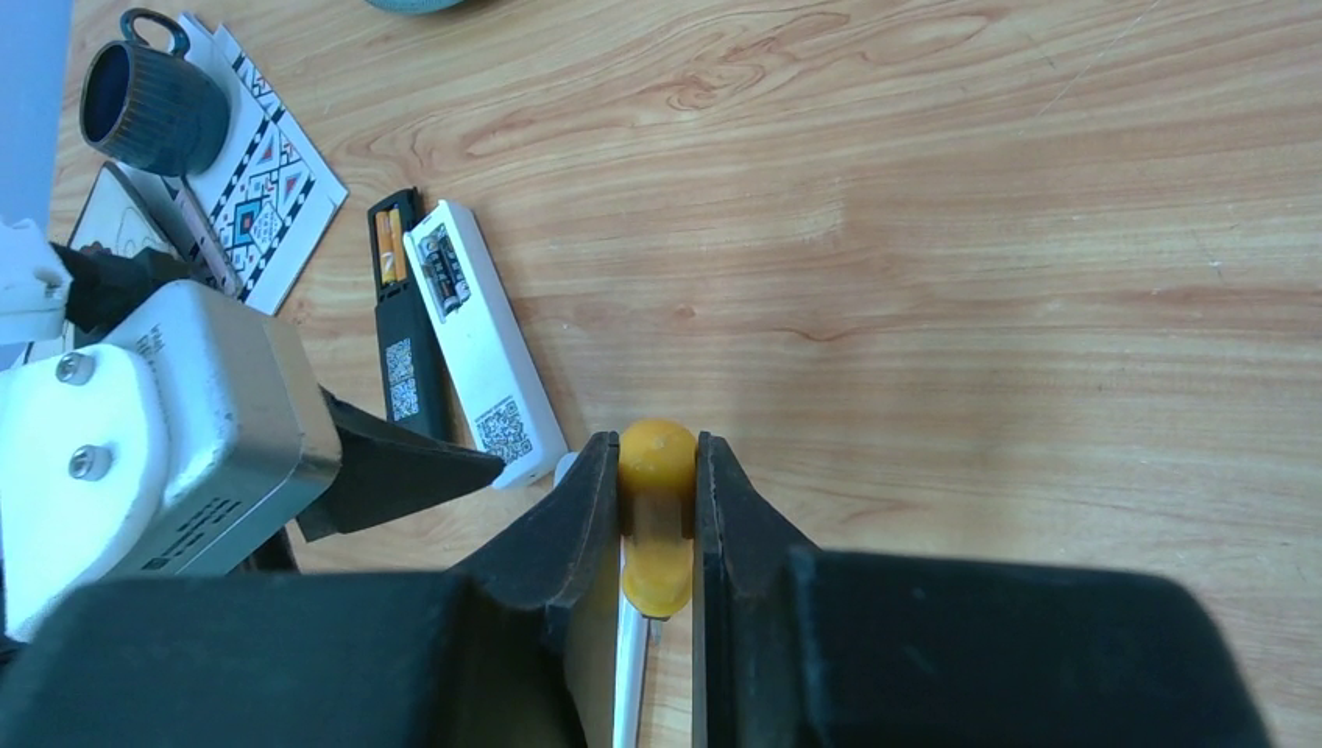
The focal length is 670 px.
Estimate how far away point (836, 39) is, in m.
0.265
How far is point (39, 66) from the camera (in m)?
0.655
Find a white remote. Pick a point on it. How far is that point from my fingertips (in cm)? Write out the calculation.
Where the fingertips would meet: at (627, 451), depth ≈ 14.9 cm
White remote: at (484, 349), depth ≈ 31.5 cm
Ahead = object depth − fingertip depth = 31.5 − 14.9 = 16.6 cm
Right of the fingertips ≈ -7.4 cm
Down from the fingertips ≈ -2.8 cm
Distance = √(ahead² + right² + down²) = √(16.6² + (-7.4)² + (-2.8)²) = 18.4 cm
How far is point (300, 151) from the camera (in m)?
0.439
